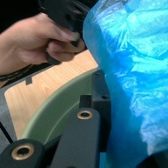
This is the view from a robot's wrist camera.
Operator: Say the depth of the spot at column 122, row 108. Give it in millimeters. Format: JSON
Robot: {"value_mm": 76}
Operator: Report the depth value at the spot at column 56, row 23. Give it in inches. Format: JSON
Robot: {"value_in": 8.8}
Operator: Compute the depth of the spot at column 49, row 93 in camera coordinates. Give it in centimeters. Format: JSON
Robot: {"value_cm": 56.6}
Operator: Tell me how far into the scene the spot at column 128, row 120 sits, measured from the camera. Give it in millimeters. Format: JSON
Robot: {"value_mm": 70}
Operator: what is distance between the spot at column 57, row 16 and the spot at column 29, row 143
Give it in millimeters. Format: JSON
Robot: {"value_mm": 173}
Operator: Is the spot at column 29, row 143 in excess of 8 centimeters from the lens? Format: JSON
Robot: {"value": false}
